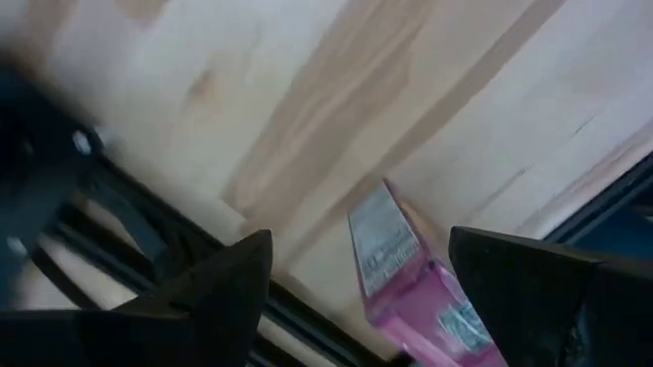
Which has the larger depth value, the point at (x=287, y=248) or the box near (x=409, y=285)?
point at (x=287, y=248)
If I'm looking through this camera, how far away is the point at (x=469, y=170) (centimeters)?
25.4
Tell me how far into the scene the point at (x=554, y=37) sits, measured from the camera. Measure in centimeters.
21.9
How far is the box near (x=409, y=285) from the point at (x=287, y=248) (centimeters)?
15.2
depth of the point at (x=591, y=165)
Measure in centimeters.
25.3
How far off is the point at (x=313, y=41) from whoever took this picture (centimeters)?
21.9
